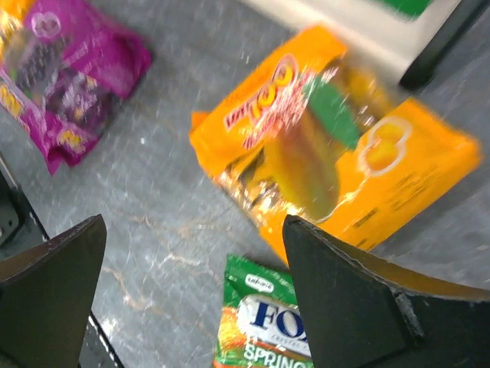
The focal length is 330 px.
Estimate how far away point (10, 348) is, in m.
0.073
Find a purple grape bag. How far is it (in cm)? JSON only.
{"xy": [75, 64], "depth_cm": 30.9}
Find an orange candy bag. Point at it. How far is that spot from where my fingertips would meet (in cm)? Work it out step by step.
Where the fingertips would meet: at (193, 222), depth ≈ 15.0 cm
Orange candy bag: at (321, 152), depth ≈ 21.0 cm
Forward = object depth − fingertip depth = 21.0 − 15.0 = 6.0 cm
Right of the fingertips ≈ 8.1 cm
Down from the fingertips ≈ -3.7 cm
Total distance = √(forward² + right² + down²) = √(6.0² + 8.1² + (-3.7)²) = 10.7 cm
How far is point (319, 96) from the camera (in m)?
0.214
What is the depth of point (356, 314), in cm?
8.1
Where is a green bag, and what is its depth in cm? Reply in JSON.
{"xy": [262, 336], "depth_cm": 24.9}
